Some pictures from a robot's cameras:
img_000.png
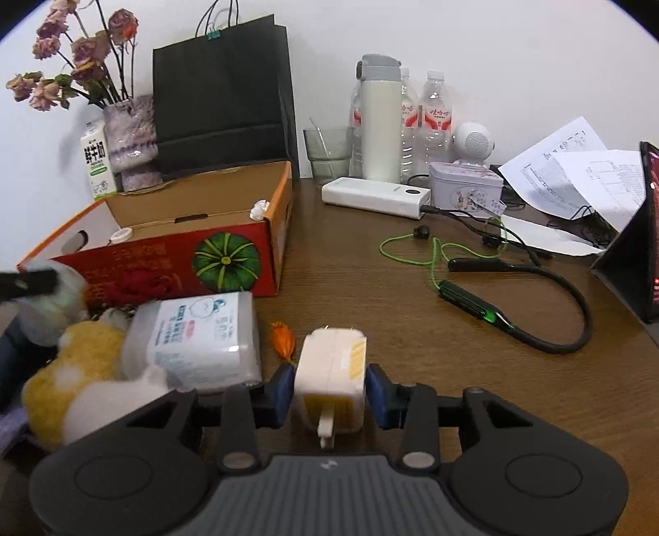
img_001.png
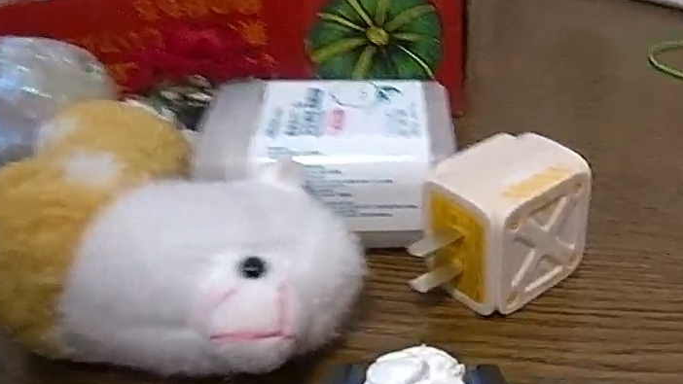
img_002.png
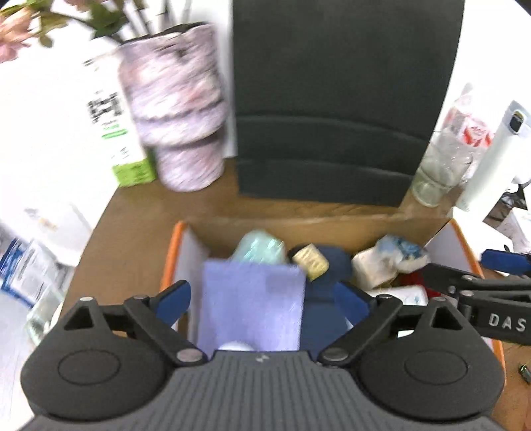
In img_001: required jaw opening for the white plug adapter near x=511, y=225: 0.053 m.
